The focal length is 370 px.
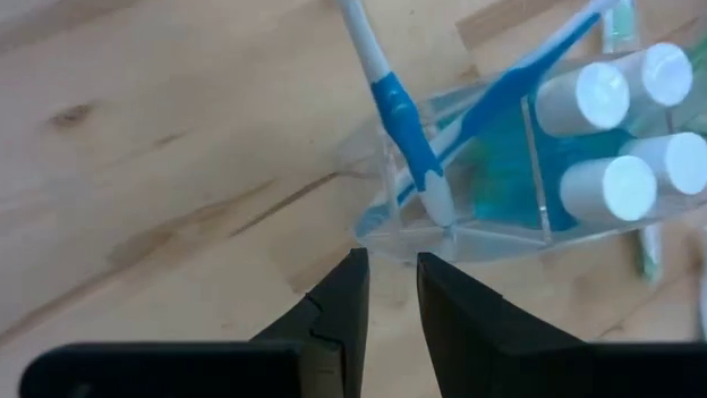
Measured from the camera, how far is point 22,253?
163 mm

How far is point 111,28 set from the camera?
0.17 m

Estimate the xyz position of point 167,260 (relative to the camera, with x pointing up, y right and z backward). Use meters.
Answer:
(-0.029, -0.089, -0.176)

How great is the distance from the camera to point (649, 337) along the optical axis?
0.802 ft

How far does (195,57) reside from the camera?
18.1cm

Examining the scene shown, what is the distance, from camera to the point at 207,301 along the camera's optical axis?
180mm

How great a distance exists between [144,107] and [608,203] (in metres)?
0.20

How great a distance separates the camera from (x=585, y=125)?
122 mm

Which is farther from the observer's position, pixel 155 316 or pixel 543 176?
pixel 155 316

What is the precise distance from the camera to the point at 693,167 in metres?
0.13

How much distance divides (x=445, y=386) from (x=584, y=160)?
101mm

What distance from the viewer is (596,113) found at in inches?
4.74

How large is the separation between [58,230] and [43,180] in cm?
2.3

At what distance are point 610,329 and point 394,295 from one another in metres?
0.15

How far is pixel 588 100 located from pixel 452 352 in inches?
3.82

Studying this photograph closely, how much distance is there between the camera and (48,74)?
16.6cm

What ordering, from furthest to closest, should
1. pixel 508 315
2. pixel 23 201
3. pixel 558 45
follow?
pixel 23 201
pixel 558 45
pixel 508 315

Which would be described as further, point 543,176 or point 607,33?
point 607,33

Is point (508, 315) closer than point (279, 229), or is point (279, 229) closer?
point (508, 315)

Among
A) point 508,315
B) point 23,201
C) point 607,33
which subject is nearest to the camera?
point 508,315

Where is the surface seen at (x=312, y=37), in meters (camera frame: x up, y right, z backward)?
(0.085, -0.022, -0.194)

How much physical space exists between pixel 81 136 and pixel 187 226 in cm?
6.2

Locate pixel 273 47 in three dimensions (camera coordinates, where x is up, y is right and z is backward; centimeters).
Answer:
(7.8, -4.1, -18.9)
